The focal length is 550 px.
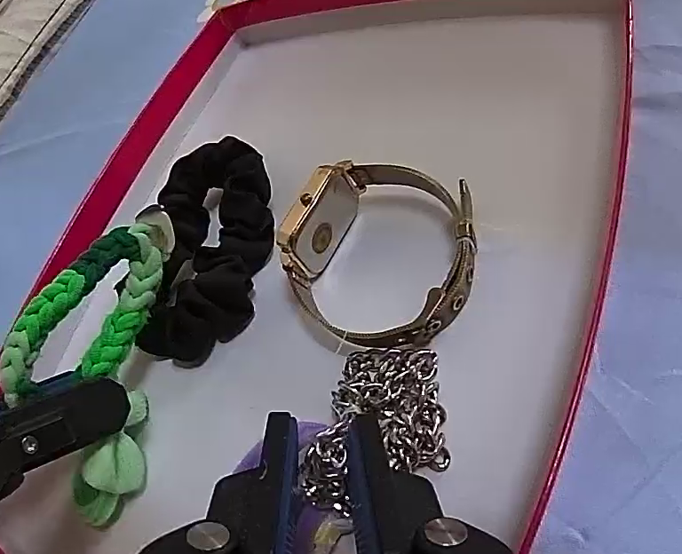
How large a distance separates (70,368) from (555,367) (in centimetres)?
19.3

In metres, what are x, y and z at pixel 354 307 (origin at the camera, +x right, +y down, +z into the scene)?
(0.004, 0.009, 0.170)

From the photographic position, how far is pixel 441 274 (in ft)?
0.53

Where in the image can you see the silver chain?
(392, 399)

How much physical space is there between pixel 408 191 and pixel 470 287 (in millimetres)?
45

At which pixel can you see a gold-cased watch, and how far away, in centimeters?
(370, 257), 17.6 centimeters

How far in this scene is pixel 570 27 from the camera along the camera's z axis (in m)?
0.18

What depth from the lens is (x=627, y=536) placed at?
0.10 m

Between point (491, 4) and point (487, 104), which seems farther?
point (491, 4)

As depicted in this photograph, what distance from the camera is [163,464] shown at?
17.1 centimetres

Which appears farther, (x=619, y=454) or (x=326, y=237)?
(x=326, y=237)

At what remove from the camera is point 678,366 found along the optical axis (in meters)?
0.12

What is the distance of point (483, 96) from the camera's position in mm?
188

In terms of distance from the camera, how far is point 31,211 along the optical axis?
0.32 metres

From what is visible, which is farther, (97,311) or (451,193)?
(97,311)

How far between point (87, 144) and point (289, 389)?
24.6 centimetres

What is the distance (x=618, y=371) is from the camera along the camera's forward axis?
12.4 cm

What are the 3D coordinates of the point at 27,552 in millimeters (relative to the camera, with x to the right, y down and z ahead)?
(-127, 113, 177)

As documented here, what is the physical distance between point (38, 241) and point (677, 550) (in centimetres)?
33.1
